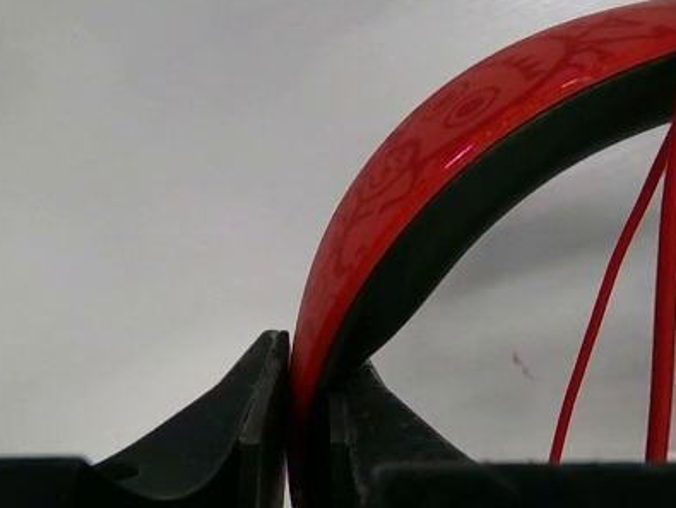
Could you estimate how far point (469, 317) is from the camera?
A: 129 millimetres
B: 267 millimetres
B
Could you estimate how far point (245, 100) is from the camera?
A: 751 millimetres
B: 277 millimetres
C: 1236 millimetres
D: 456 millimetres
B
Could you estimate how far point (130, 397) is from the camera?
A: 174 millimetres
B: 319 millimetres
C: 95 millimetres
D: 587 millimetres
B
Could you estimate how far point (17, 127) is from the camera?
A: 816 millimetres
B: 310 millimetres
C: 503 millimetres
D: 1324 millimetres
B
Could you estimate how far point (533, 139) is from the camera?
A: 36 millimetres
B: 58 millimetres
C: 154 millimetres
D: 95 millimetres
D
